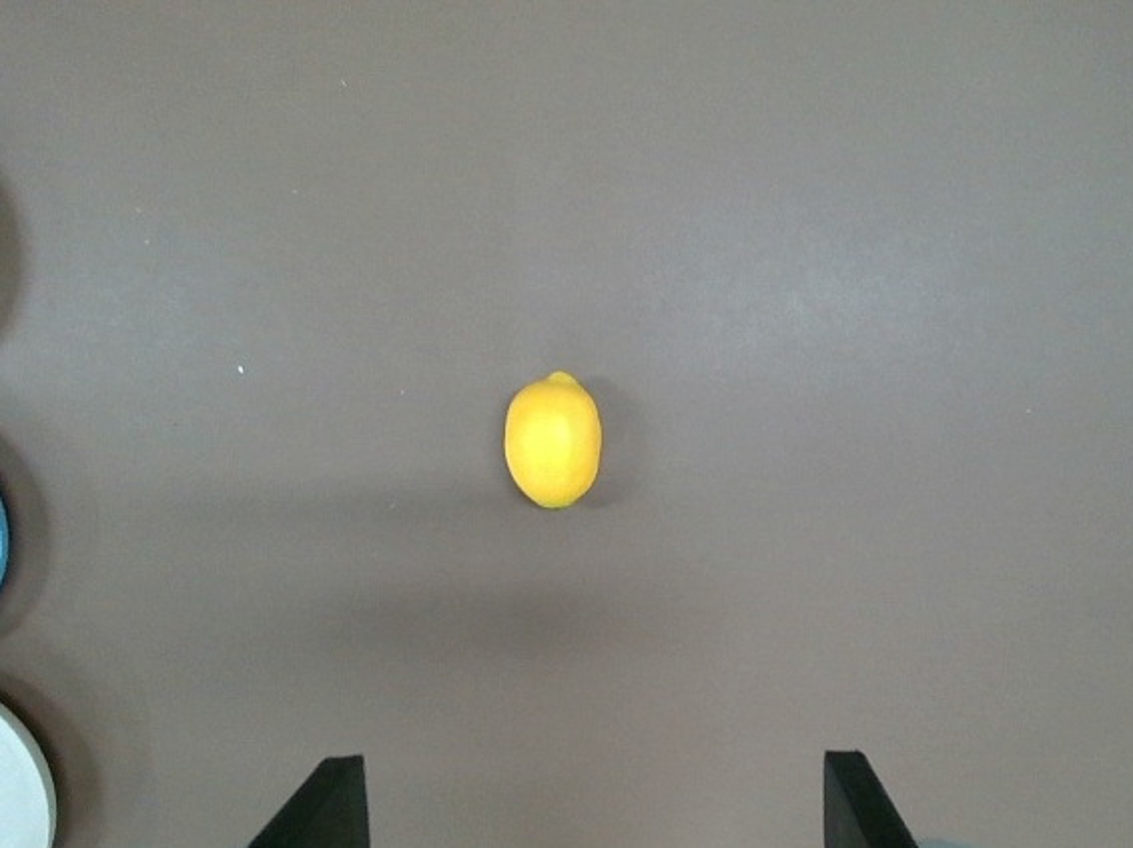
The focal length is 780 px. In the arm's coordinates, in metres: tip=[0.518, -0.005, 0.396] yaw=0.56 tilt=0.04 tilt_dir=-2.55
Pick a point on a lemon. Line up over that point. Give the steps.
Lemon: pixel (554, 426)
Spot straight below the gripper: (650, 500)
Error right in the picture ≈ -0.060 m
Error up in the picture ≈ 0.057 m
Picture right, in the arm's axes = (cos(yaw), sin(yaw)) = (cos(0.56), sin(0.56)) = (0.847, 0.531)
Picture up, in the arm's axes = (-sin(yaw), cos(yaw)) = (-0.531, 0.847)
Move = error right · picture right + error up · picture up = -0.060 · (0.847, 0.531) + 0.057 · (-0.531, 0.847) = (-0.081, 0.016) m
Goal = tip + move = (0.518, -0.005) + (-0.081, 0.016) = (0.437, 0.011) m
Distance to move = √((-0.081)² + 0.016²) = 0.083 m
Lined up before the move (within 0.02 m)? 0.083 ≥ 0.02, so no
